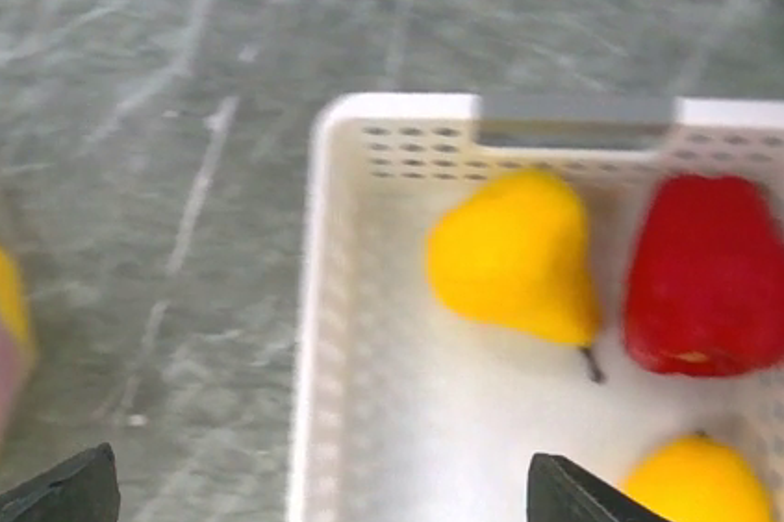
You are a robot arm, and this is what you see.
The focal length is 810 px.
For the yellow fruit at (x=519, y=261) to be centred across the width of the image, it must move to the left.
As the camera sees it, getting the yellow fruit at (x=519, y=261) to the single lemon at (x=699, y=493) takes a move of 3 inches to the right, 4 inches down and 0 inches back.
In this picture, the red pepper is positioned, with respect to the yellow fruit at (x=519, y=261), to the right.
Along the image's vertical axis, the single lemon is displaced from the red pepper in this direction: down.
